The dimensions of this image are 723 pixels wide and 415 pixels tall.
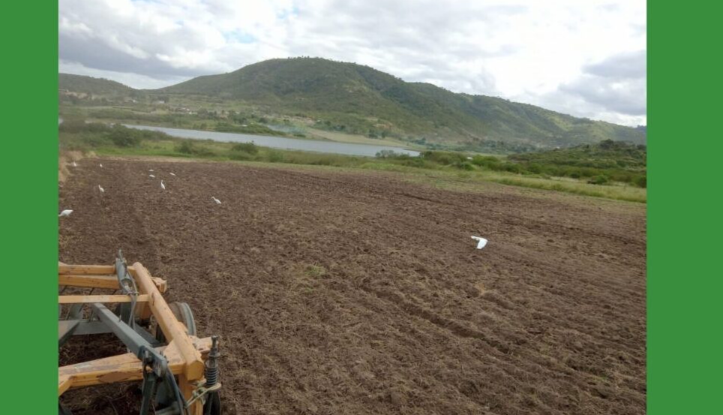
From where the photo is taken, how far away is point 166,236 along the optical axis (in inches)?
355

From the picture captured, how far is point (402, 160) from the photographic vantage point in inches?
1543

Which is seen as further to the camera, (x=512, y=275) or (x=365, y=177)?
(x=365, y=177)

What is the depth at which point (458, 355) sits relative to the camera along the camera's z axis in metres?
4.76

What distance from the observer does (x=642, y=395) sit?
14.1ft

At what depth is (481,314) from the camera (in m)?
5.82

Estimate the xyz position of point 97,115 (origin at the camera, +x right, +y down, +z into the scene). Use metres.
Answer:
(-1.74, -0.61, 3.22)

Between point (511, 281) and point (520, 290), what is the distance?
0.40 metres

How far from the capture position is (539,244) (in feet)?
33.4

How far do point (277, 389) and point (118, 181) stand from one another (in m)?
14.8

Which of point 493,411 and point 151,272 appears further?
point 151,272

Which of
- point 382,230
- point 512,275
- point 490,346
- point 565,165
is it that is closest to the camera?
point 490,346

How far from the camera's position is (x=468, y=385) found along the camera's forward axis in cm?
422

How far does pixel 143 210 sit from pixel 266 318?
728 centimetres

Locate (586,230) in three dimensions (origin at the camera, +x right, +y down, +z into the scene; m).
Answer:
(5.49, 0.57, 12.21)

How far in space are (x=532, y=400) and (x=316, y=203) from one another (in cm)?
1022

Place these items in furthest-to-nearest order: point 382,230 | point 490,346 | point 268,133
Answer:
1. point 268,133
2. point 382,230
3. point 490,346

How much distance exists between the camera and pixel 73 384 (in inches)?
97.4

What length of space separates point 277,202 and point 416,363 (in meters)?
9.48

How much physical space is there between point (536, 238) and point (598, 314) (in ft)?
15.3

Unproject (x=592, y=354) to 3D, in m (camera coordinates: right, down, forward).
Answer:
(2.32, 1.47, 5.01)

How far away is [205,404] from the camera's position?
2.86m

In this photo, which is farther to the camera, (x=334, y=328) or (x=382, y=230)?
(x=382, y=230)
